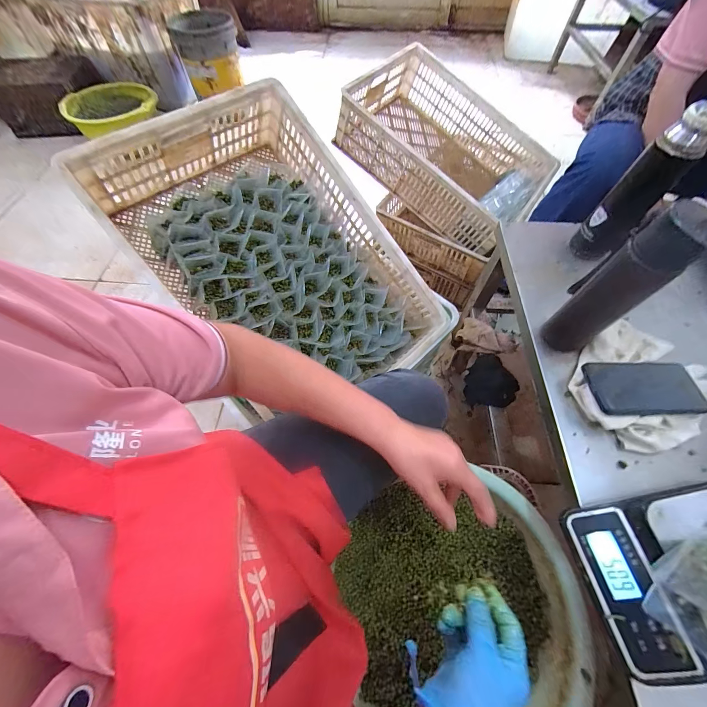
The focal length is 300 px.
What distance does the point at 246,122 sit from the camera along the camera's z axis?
26.40 inches

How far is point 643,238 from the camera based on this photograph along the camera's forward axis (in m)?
0.347

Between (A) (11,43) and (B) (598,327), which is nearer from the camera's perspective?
(B) (598,327)

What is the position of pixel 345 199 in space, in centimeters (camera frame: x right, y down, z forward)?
(-1.9, -34.9, 68.7)

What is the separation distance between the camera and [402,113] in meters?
1.193

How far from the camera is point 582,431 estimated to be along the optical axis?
432 millimetres

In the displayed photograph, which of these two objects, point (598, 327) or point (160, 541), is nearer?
point (160, 541)

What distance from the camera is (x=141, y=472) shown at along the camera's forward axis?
0.682ft

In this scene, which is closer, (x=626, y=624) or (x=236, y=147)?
(x=626, y=624)

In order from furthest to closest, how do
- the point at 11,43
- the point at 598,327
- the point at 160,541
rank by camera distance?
the point at 11,43, the point at 598,327, the point at 160,541

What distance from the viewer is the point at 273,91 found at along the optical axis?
2.126 ft

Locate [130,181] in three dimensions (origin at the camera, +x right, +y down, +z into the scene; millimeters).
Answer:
(-444, -343, 604)

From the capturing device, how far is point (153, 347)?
0.254 m

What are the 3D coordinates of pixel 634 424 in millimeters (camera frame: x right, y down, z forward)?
(384, 97, 414)

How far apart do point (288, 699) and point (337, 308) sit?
0.573 metres

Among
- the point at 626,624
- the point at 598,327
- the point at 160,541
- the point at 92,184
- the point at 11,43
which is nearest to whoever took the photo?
the point at 160,541

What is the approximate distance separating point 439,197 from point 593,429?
0.770 metres

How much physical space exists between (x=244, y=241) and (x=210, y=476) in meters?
0.497

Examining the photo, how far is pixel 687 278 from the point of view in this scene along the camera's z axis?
0.550 m

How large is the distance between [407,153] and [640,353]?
79.9 centimetres

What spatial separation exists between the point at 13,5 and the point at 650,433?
2825 millimetres

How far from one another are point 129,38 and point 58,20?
0.355 meters

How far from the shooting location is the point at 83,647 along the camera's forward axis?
0.145 meters
